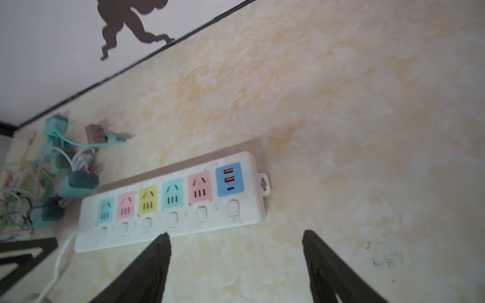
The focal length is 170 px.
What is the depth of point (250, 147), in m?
0.242
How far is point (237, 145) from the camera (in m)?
0.249
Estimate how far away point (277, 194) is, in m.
0.211
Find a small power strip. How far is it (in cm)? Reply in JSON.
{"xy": [208, 197], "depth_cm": 21.0}
